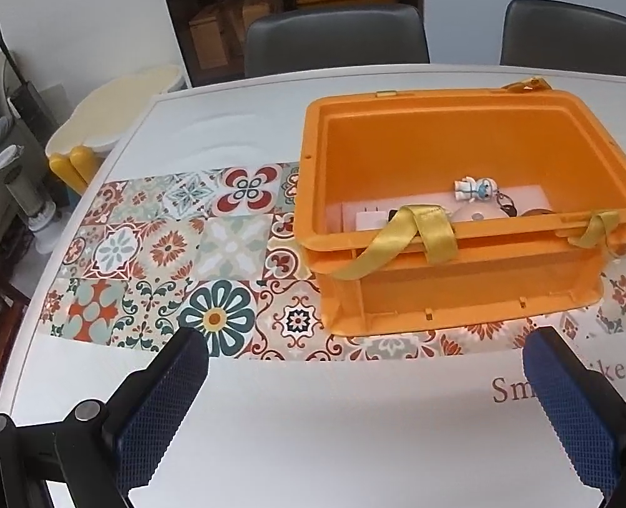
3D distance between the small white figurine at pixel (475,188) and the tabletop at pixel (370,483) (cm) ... 32.9
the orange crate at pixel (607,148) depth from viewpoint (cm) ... 26.6
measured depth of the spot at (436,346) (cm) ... 34.3
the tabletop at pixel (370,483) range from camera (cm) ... 27.7
